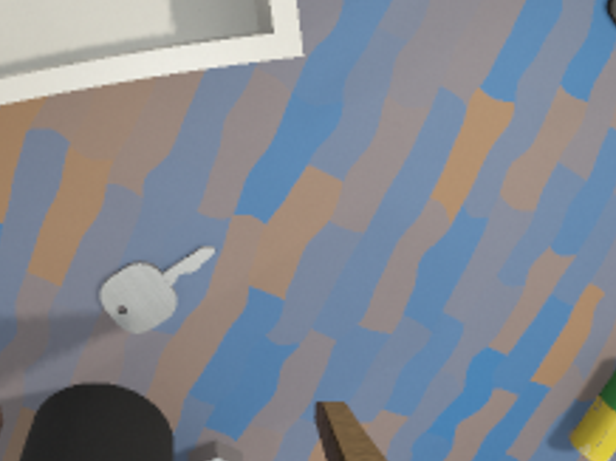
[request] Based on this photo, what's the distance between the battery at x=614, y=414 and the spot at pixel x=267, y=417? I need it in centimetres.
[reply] 17.8 cm
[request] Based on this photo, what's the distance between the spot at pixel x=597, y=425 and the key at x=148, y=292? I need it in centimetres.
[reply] 23.3 cm
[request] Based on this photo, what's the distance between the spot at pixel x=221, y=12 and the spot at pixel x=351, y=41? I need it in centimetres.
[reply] 5.0 cm
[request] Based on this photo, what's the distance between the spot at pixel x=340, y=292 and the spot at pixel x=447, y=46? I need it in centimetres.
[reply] 10.9 cm
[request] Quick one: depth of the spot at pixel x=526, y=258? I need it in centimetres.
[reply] 27.8 cm
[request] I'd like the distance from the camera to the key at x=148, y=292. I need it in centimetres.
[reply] 24.7 cm
